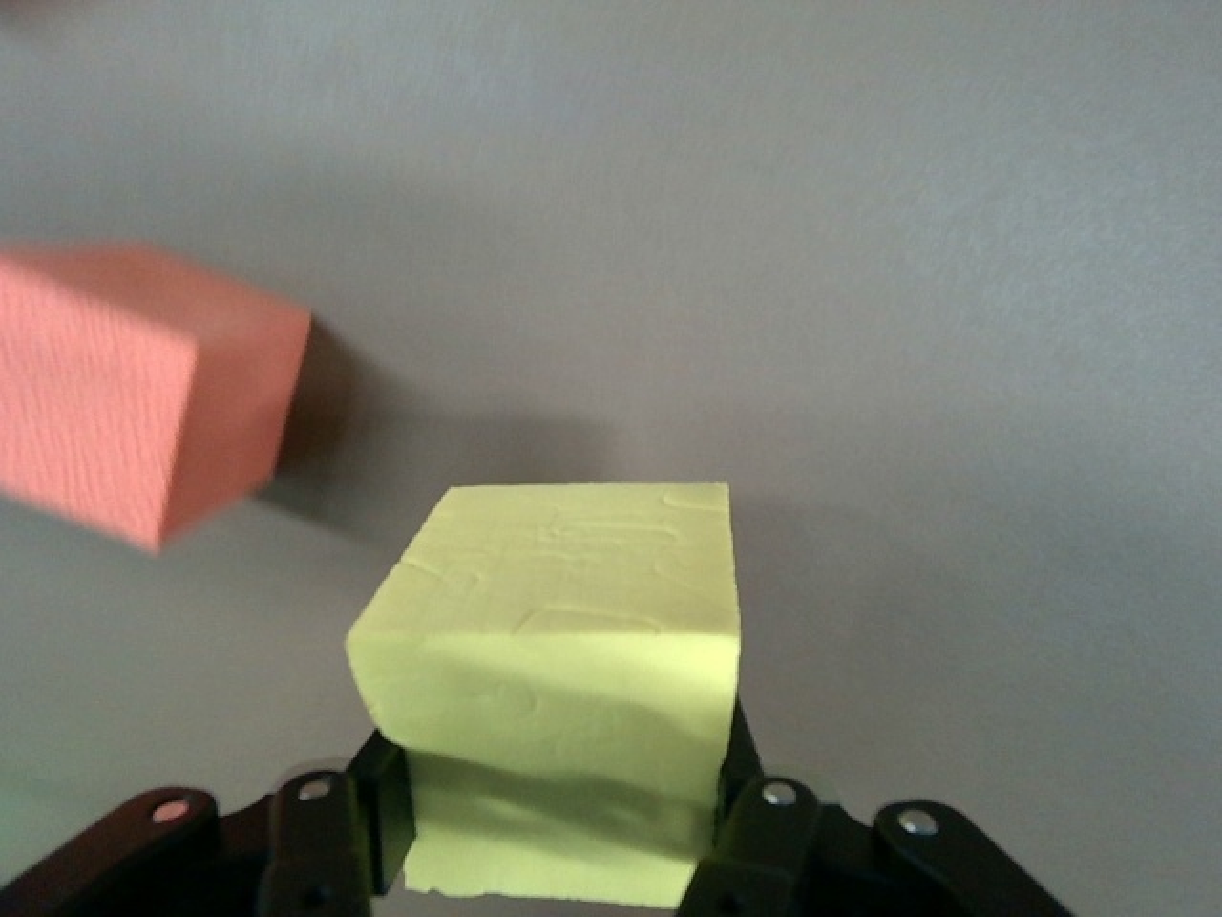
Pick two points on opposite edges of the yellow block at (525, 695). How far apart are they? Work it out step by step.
Real size ≈ 6.2 cm
Opposite edges: (363, 695), (734, 695)
Apparent size = 734 − 363 = 371 px
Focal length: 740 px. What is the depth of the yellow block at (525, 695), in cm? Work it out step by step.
Distance = focal length × real size / apparent size = 740 × 6.2 / 371 = 12.4 cm
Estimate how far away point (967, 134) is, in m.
0.20
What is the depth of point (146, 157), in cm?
22.3
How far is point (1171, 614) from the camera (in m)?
0.24
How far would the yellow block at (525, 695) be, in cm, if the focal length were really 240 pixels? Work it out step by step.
Distance = focal length × real size / apparent size = 240 × 6.2 / 371 = 4.0 cm
